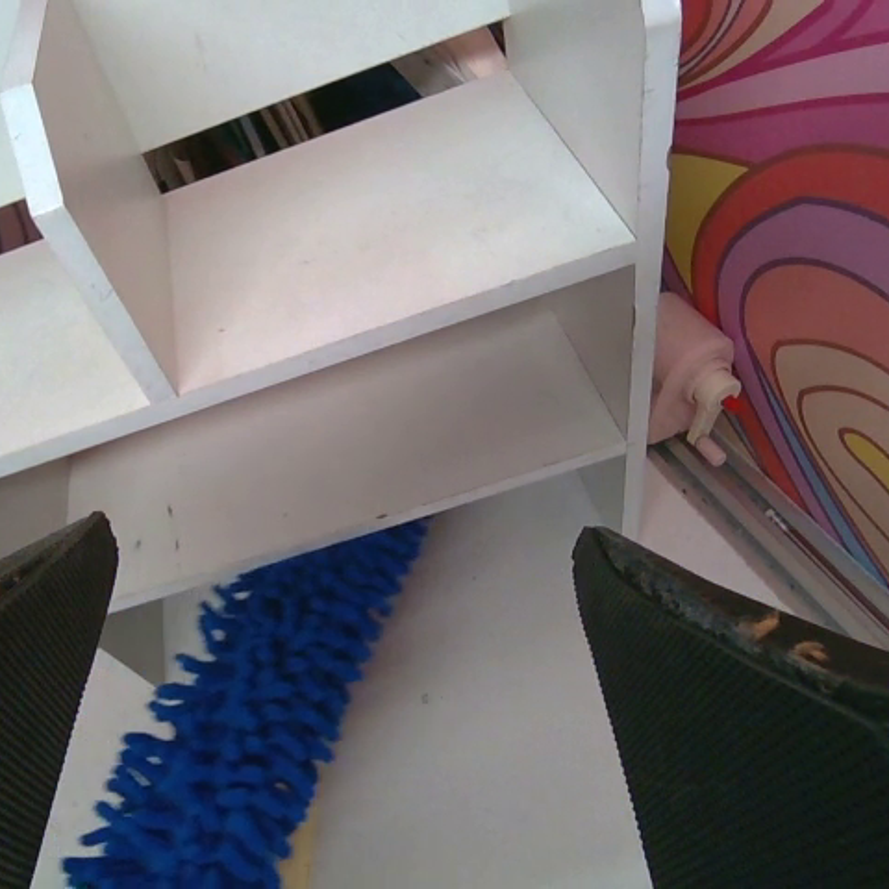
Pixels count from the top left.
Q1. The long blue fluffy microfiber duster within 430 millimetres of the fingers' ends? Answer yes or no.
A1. Yes

